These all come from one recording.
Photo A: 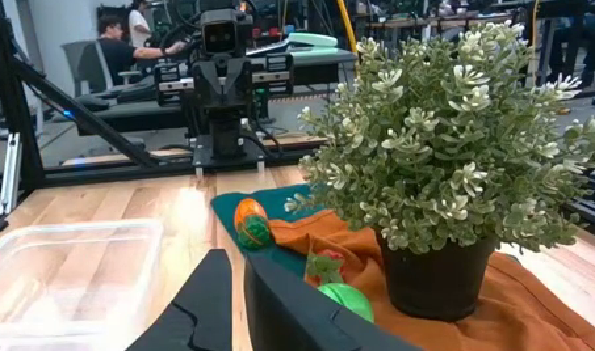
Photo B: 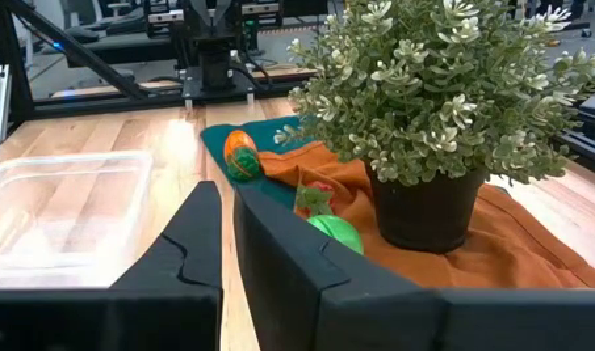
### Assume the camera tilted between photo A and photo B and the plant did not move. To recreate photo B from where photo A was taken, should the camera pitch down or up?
Down

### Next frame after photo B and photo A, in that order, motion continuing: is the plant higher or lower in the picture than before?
Lower

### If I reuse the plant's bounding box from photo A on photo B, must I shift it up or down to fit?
Up

